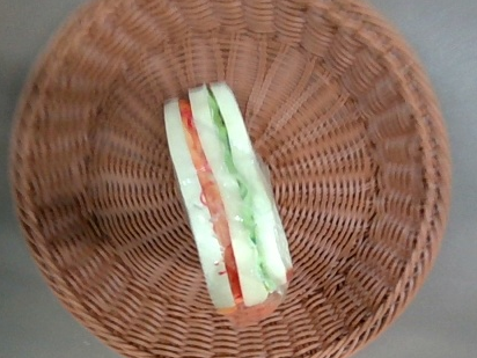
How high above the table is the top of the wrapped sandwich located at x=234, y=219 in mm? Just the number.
127
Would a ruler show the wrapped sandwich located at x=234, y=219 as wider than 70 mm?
No.
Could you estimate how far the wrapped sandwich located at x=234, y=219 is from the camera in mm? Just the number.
244
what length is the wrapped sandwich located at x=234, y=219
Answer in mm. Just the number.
143
